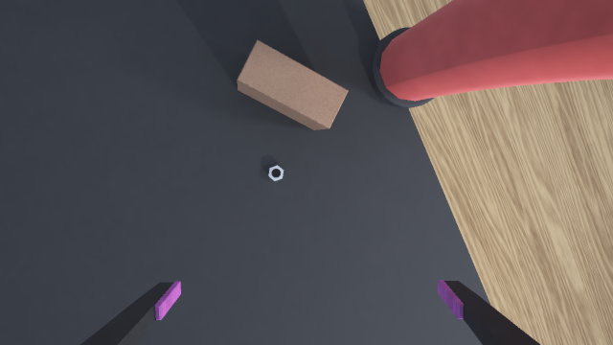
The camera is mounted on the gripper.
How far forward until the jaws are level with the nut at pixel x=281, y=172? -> 11.2 inches
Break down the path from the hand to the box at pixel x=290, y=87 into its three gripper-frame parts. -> left: 0.7 inches, up: 3.8 inches and forward: 8.6 inches
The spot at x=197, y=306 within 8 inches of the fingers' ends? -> no
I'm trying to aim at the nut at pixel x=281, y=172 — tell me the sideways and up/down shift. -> left: 1.3 inches and up: 0.4 inches
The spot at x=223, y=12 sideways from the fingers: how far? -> left: 3.7 inches
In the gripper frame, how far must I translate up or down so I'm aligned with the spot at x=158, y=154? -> up: 1.2 inches
